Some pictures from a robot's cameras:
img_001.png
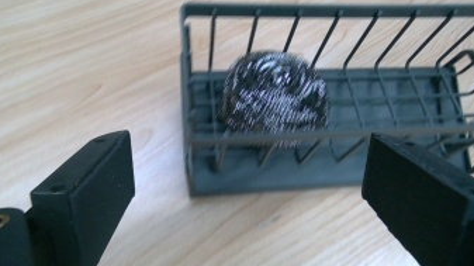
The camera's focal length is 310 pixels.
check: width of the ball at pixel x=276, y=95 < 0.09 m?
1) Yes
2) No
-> 1
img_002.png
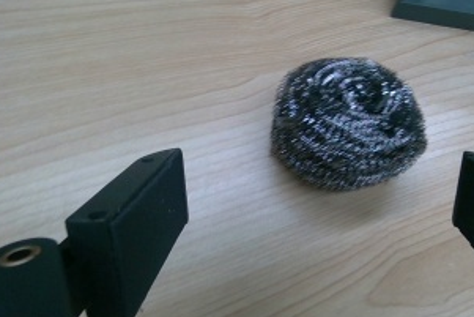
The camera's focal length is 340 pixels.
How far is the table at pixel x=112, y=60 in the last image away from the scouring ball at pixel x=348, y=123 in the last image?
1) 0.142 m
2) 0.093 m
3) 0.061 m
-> 1
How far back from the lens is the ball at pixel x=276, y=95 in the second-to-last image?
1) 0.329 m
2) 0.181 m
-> 2
